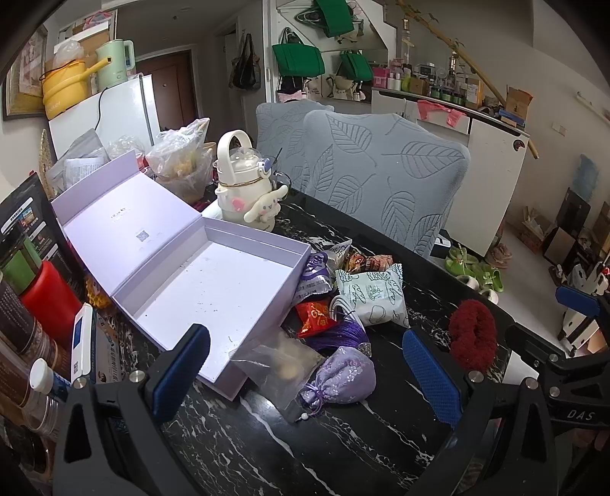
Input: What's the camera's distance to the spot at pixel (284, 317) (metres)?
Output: 0.301 m
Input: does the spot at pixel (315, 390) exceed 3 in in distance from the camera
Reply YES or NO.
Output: YES
